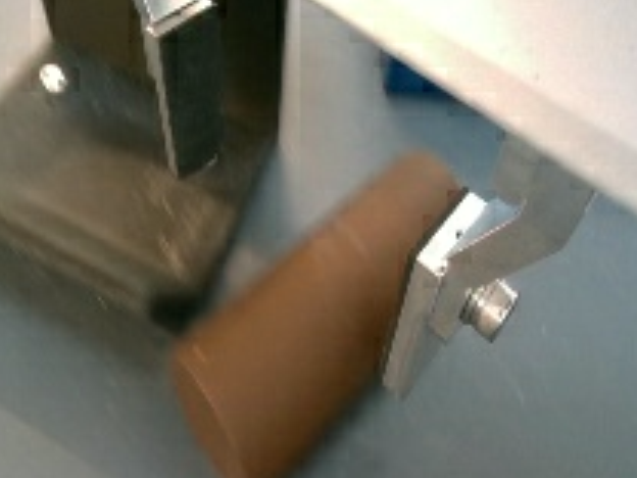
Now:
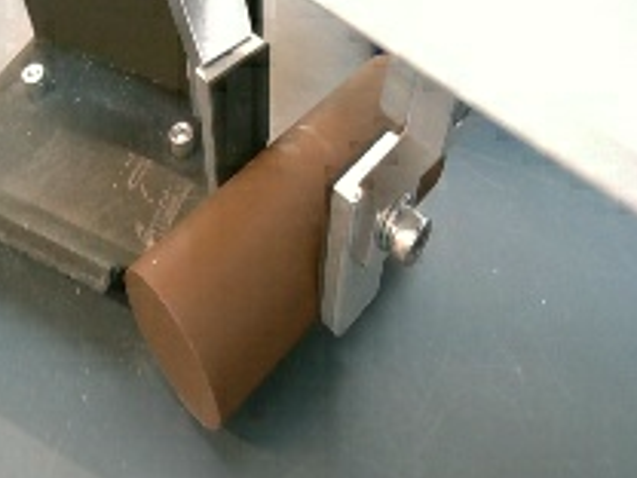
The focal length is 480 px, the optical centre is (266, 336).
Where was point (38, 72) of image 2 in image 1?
[55, 73]
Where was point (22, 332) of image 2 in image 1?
[47, 341]
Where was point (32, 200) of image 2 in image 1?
[55, 208]
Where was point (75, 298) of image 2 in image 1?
[100, 309]
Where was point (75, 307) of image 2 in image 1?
[98, 318]
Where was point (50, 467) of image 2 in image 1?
[78, 477]
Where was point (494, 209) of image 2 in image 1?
hidden
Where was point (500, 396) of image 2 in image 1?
[508, 422]
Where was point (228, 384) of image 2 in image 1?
moved
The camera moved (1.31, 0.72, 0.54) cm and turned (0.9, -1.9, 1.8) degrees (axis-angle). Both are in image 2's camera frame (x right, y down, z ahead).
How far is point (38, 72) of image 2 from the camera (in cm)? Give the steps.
Same point in image 1: (55, 73)
Lens distortion: small, but non-square pixels can throw off triangulation
Depth by eye ≈ 20.9 cm
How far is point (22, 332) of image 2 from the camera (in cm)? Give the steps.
Same point in image 1: (47, 341)
Lens distortion: small
Corrected for the turn = (47, 341) rotated by (-0.9, 1.9, -1.8) degrees = (66, 355)
Disparity in x = 66 − 22 = 44 px
Pixels from centre = 66 − 266 = -200 px
Depth = (focal length × move right − pixels from centre × move ahead) ÷ disparity = (480 × 1.31 − (-200) × 0.54) ÷ 44 = (628.8 − (-108)) ÷ 44 = 736.8 ÷ 44 = 16.7 cm
